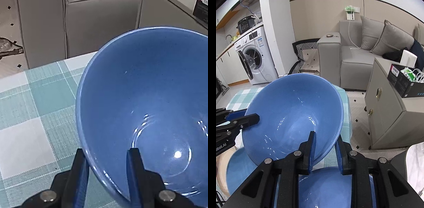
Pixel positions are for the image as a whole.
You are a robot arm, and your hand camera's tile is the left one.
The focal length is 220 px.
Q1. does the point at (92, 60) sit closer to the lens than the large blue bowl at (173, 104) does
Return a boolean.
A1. true

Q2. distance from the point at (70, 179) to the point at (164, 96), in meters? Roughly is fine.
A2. around 0.14 m

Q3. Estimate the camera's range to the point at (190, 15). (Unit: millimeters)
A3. around 485 mm

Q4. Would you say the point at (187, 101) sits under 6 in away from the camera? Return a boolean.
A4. false

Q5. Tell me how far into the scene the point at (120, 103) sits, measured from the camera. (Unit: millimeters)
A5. around 180 mm

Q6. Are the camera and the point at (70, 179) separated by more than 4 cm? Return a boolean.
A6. true

